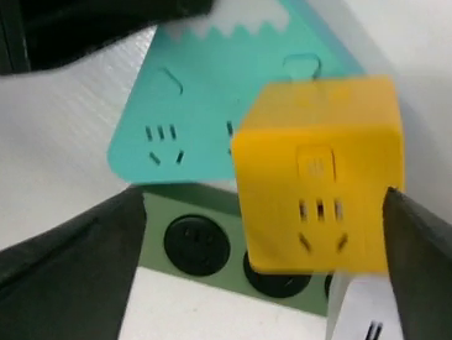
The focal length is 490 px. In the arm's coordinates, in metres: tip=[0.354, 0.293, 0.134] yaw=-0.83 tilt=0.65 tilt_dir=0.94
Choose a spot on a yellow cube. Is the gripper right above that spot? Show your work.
Yellow cube: pixel (316, 146)
Going straight down, the gripper lands at: (273, 179)
Gap right in the picture ~ 0.015 m
Gap up in the picture ~ 0.012 m
Picture right, in the arm's axes = (cos(yaw), sin(yaw)) = (cos(-0.83), sin(-0.83)) = (0.675, -0.738)
Picture up, in the arm's axes = (-sin(yaw), cos(yaw)) = (0.738, 0.675)
Move = gap right * picture right + gap up * picture up = 0.015 * (0.675, -0.738) + 0.012 * (0.738, 0.675) = (0.019, -0.003) m
Goal = tip + move = (0.354, 0.293) + (0.019, -0.003) = (0.373, 0.290) m
Length of the move = sqrt(0.019**2 + (-0.003)**2) = 0.019 m
Lined up (within 0.02 m)? 0.019 < 0.02, so yes
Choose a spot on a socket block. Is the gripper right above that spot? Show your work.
Socket block: pixel (193, 241)
Going straight down, the gripper lands at: (273, 179)
Gap right in the picture ~ -0.055 m
Gap up in the picture ~ -0.061 m
Picture right, in the arm's axes = (cos(yaw), sin(yaw)) = (cos(-0.83), sin(-0.83)) = (0.675, -0.738)
Picture up, in the arm's axes = (-sin(yaw), cos(yaw)) = (0.738, 0.675)
Move = gap right * picture right + gap up * picture up = -0.055 * (0.675, -0.738) + (-0.061) * (0.738, 0.675) = (-0.082, -0.001) m
Goal = tip + move = (0.354, 0.293) + (-0.082, -0.001) = (0.272, 0.292) m
Length of the move = sqrt((-0.082)**2 + (-0.001)**2) = 0.082 m
Lined up (within 0.02 m)? 0.082 >= 0.02, so no
